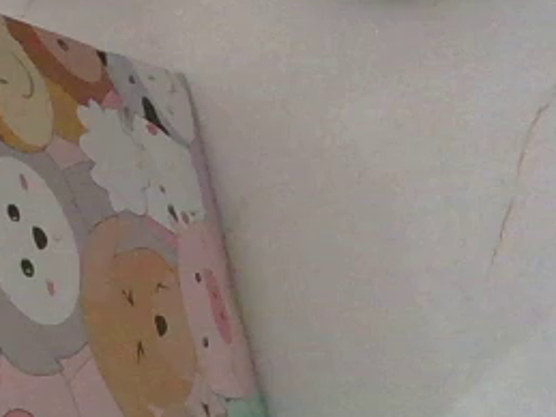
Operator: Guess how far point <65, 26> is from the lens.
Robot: 41.1 cm
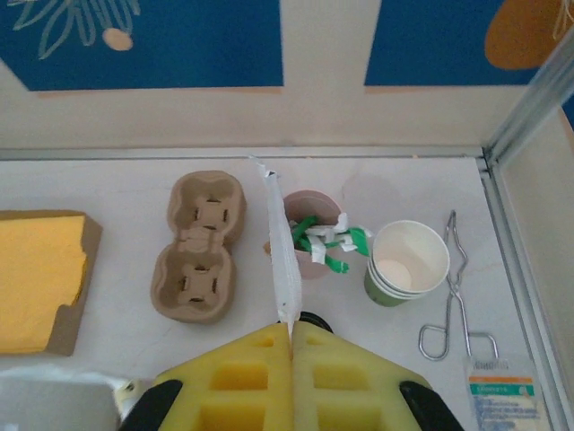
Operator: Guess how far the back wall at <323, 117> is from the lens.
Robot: 61.4 cm
